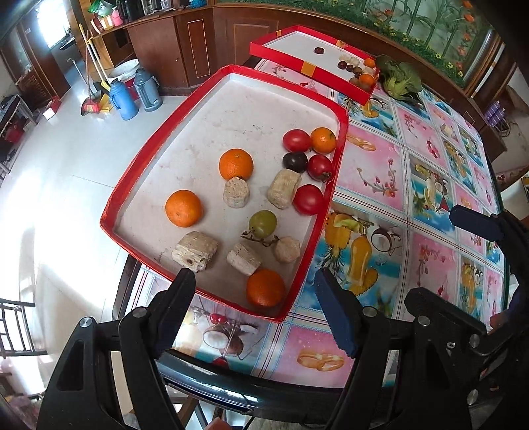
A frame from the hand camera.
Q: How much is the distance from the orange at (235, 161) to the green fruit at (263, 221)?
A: 0.065 m
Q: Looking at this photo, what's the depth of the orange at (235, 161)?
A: 0.196 m
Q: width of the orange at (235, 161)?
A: 0.035 m
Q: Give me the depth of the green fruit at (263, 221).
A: 0.187 m
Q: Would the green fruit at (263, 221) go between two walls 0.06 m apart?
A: yes
